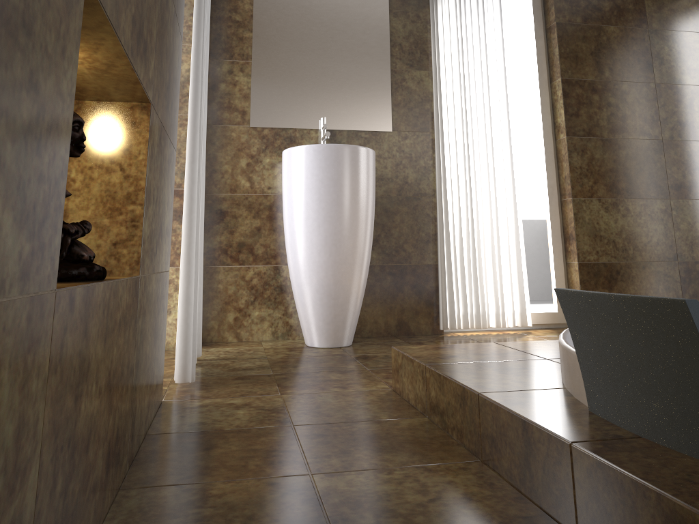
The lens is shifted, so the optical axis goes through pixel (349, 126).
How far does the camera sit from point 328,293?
2.61m

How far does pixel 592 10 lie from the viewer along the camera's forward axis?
3661mm

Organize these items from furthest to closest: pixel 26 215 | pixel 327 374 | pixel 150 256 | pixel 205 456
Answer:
pixel 327 374, pixel 150 256, pixel 205 456, pixel 26 215

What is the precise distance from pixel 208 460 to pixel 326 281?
4.79 feet

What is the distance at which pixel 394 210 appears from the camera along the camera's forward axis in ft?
10.3

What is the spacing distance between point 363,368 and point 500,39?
209 centimetres

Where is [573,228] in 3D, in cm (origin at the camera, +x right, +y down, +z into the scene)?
(127, 57, 333)

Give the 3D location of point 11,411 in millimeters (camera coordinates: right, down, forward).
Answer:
(-284, 240, 496)

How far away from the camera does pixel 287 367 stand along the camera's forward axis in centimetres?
216

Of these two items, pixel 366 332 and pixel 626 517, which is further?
pixel 366 332

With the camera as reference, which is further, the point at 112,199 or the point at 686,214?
the point at 686,214

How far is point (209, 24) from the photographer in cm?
257

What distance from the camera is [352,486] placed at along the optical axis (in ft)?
3.36

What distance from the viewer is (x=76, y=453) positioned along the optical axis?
0.72 metres

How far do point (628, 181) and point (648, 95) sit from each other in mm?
564

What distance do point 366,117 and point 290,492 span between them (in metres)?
2.33

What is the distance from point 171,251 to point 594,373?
2104 mm

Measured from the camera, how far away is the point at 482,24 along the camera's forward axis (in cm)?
345

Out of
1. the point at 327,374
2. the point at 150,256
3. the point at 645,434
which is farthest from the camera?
the point at 327,374

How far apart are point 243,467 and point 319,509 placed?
0.25m

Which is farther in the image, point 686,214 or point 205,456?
point 686,214

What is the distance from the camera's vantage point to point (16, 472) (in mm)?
514

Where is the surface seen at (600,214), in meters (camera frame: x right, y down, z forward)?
(1.43, 0.50, 3.37)
